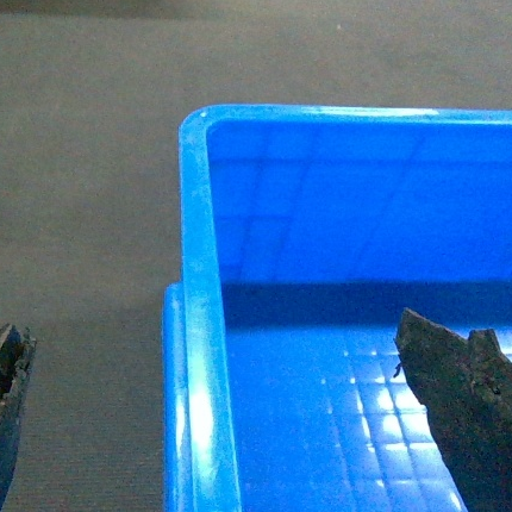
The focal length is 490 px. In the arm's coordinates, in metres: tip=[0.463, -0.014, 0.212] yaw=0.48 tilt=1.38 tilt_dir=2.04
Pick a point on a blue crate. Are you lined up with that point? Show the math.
Blue crate: at (331, 219)
Where the gripper would land, going straight down: (209, 484)
Error right in the image ≈ 0.097 m
Error up in the image ≈ 0.195 m
Image right, in the arm's axes = (cos(yaw), sin(yaw)) = (cos(0.48), sin(0.48)) = (0.887, 0.462)
Image up, in the arm's axes = (-sin(yaw), cos(yaw)) = (-0.462, 0.887)
Move = error right × image right + error up × image up = 0.097 × (0.887, 0.462) + 0.195 × (-0.462, 0.887) = (-0.004, 0.218) m
Target = tip + move = (0.463, -0.014) + (-0.004, 0.218) = (0.459, 0.204) m
Distance to move = √((-0.004)² + 0.218²) = 0.218 m
Lined up (within 0.02 m)? 0.218 ≥ 0.02, so no
